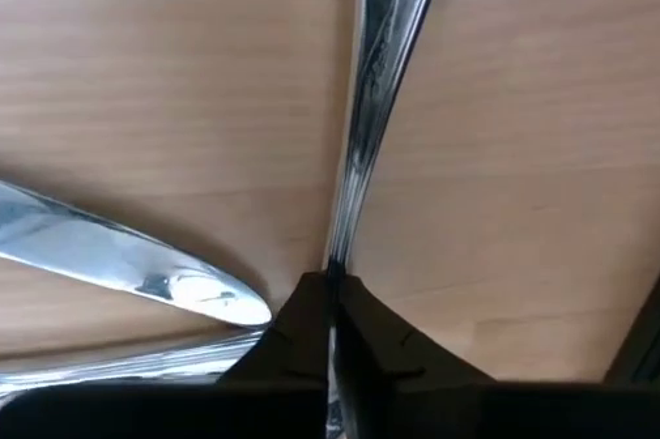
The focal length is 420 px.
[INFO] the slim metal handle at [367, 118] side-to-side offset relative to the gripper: Right 0.3 inches
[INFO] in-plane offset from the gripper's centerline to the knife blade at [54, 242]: Left 2.5 inches, up 0.7 inches
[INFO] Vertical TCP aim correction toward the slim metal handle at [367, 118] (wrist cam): Up
